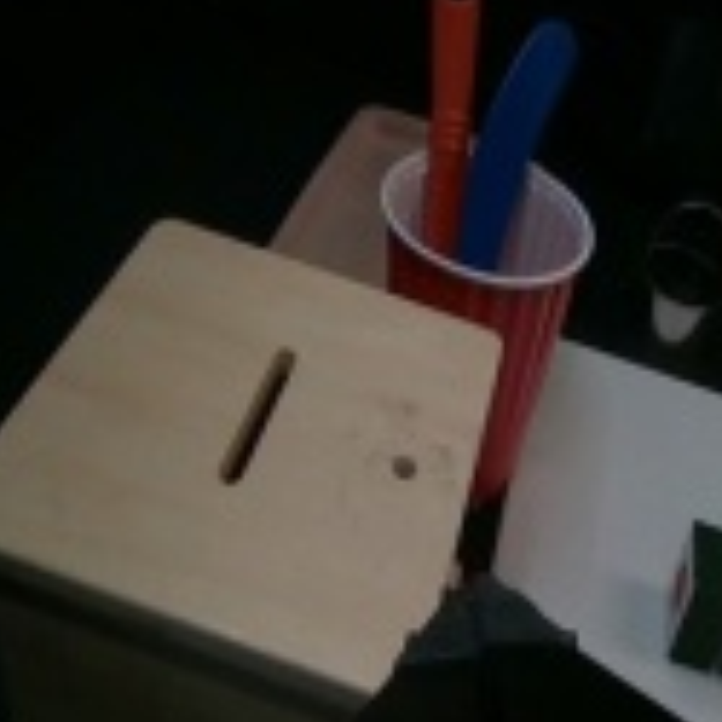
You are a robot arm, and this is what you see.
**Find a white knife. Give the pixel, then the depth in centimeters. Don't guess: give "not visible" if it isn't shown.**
not visible

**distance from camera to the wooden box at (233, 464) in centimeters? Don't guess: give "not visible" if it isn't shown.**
30.0

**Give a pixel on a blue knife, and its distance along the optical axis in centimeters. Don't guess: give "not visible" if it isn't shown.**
(528, 101), 43.8 cm

